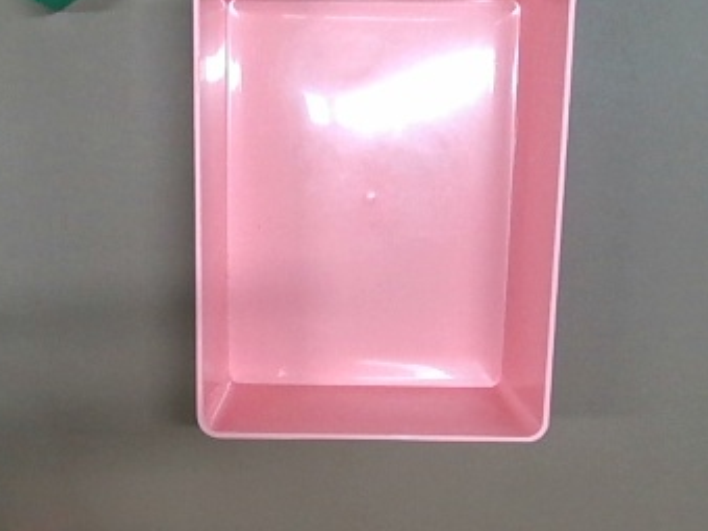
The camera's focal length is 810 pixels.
Compute the depth of the spot at column 123, row 315 in camera coordinates. Reply in plain English. Answer: In camera coordinates, the spot at column 123, row 315 has a depth of 63.3 cm.
What's the straight distance from the spot at column 123, row 315 over to the spot at column 375, row 211? Reply in plain English. Answer: Measured point to point, the spot at column 123, row 315 and the spot at column 375, row 211 are 21.6 cm apart.
What's the range from the camera to the spot at column 496, row 467? Reply in plain English. Answer: The spot at column 496, row 467 lies at roughly 66.4 cm from the camera.
Could you estimate how far the spot at column 571, row 123 is from the camera? Reply in plain English. Answer: From the viewpoint of this photo, the spot at column 571, row 123 is 62.5 cm away.
Find the distance between the spot at column 496, row 467 and the spot at column 669, row 173. Reply in plain English. Answer: The spot at column 496, row 467 and the spot at column 669, row 173 are 26.8 cm apart.
